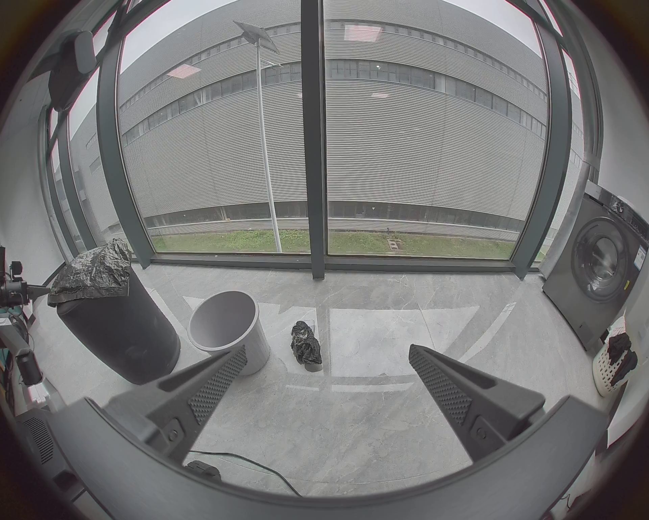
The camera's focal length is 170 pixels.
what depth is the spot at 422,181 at 73.7 centimeters
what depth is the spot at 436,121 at 56.2 centimeters
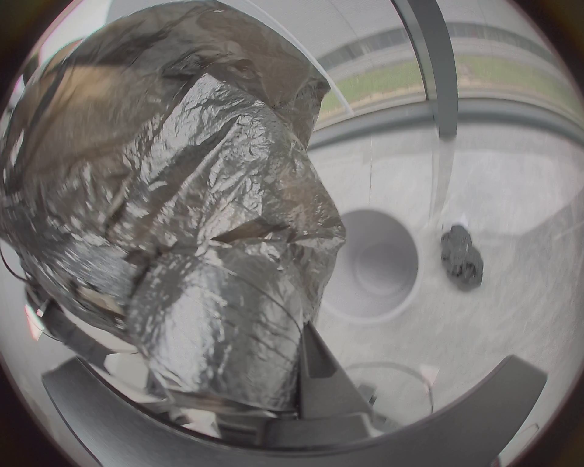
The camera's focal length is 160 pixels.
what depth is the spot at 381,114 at 48.1 centimeters
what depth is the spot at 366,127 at 52.8 centimeters
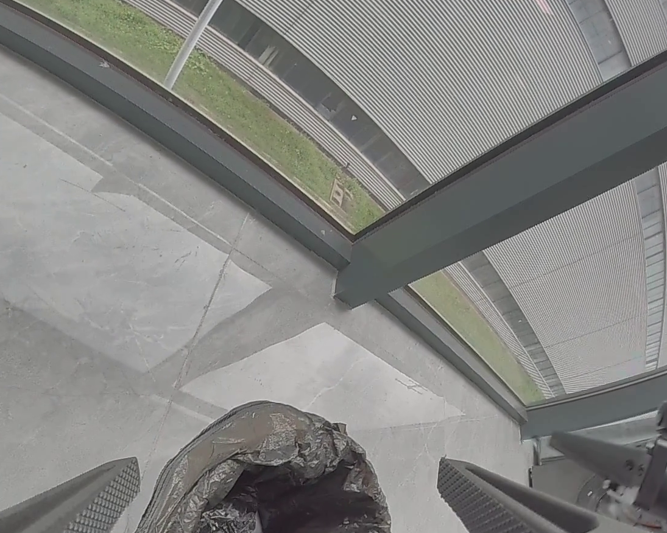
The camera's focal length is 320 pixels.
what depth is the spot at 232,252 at 57.5 centimeters
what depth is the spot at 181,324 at 44.0 centimeters
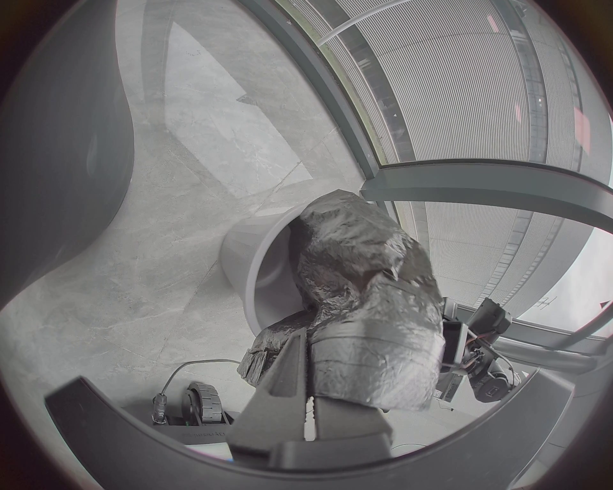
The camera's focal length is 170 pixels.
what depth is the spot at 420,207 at 70.2 centimeters
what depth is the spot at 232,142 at 32.5 centimeters
